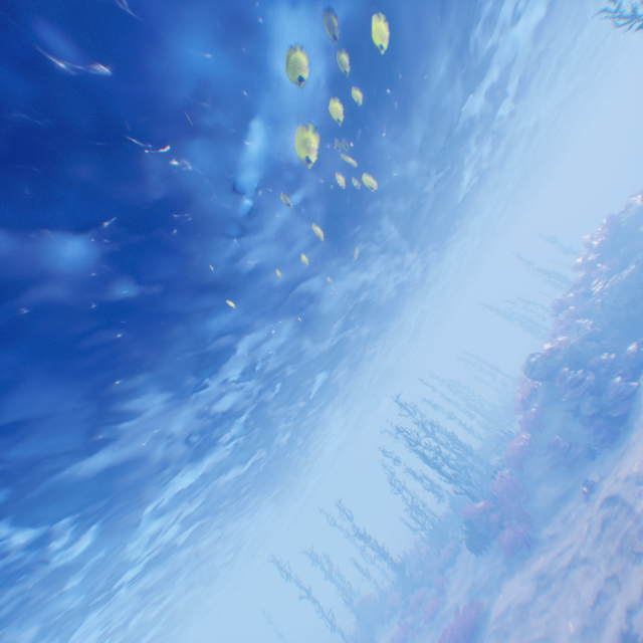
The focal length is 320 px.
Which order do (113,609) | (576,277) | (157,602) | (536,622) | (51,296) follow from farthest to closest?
(157,602) > (576,277) > (113,609) > (536,622) > (51,296)

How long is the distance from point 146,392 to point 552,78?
3253 cm

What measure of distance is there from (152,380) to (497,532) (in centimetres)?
1653

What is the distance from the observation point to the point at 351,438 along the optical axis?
5459 cm

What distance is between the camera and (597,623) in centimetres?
761

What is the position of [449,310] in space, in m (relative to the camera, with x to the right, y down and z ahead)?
(22.71, -1.87, 57.00)

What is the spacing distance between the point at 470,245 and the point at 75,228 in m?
38.0

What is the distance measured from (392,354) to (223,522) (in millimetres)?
23912

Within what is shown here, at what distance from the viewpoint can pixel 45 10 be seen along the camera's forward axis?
13.8ft

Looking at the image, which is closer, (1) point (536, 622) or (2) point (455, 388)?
(1) point (536, 622)

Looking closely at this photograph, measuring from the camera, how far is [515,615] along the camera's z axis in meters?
10.6

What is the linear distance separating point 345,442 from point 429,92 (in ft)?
159

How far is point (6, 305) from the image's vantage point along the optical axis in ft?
18.9

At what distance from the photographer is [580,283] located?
20.3 metres

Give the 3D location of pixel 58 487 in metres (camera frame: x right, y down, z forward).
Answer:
(-7.60, 4.81, 9.30)

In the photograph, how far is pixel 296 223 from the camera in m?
10.6

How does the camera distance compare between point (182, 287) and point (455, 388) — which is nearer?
point (182, 287)

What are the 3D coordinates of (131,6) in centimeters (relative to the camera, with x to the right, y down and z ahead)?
(-283, -468, 478)

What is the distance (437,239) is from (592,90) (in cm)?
3526

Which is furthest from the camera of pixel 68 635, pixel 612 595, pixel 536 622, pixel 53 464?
pixel 68 635

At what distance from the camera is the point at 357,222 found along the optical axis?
13.7 metres

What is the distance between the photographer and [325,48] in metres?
7.68
